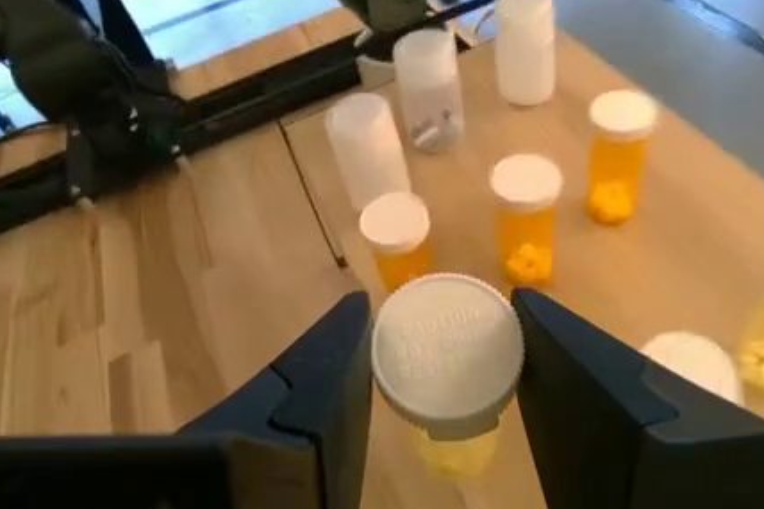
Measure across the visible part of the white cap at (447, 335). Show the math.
Physical size ≈ 2.8 cm
Endpoints: (447, 274), (447, 440)
Size in the image = 440 − 274 = 166 px
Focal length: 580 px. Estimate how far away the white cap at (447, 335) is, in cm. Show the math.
Depth = focal length × physical size ÷ size in the image = 580 × 2.8 ÷ 166 = 9.8 cm
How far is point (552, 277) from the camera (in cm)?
26.1
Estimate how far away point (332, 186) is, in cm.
54.5
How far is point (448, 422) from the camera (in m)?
0.090
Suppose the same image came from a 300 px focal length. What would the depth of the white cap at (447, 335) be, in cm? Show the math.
Depth = focal length × physical size ÷ size in the image = 300 × 2.8 ÷ 166 = 5.1 cm
